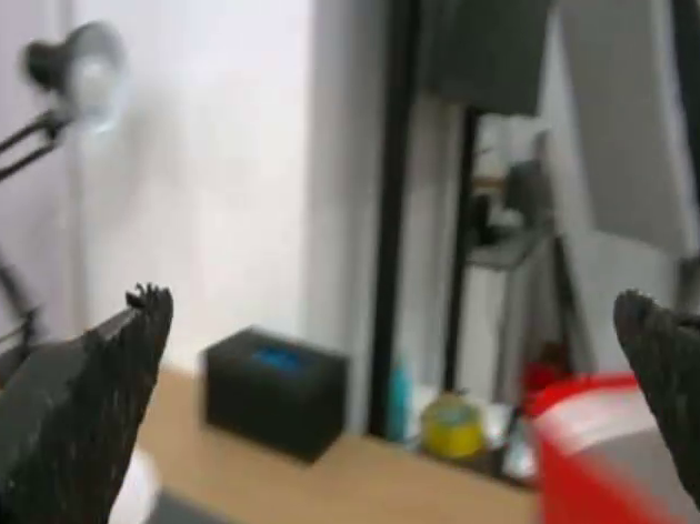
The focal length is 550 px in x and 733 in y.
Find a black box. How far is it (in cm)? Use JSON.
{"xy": [273, 390], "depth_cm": 77.7}
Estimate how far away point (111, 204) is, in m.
1.060
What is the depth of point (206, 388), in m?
0.831
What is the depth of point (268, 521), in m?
0.665
